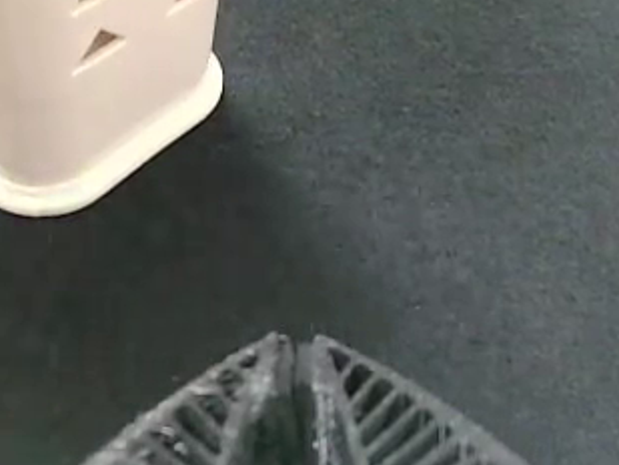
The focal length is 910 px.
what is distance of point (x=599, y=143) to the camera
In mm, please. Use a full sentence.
Point (x=599, y=143) appears at a camera distance of 238 mm.
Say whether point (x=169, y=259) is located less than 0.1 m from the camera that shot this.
no
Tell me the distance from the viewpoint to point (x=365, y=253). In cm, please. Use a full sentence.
Relative to the camera, point (x=365, y=253) sits at a depth of 20.8 cm.
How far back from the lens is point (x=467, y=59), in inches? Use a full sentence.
The distance from the camera to point (x=467, y=59) is 9.6 in.
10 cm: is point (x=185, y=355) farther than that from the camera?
yes
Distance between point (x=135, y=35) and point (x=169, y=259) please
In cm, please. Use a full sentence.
In the real scene, point (x=135, y=35) and point (x=169, y=259) are separated by 4.8 cm, point to point.
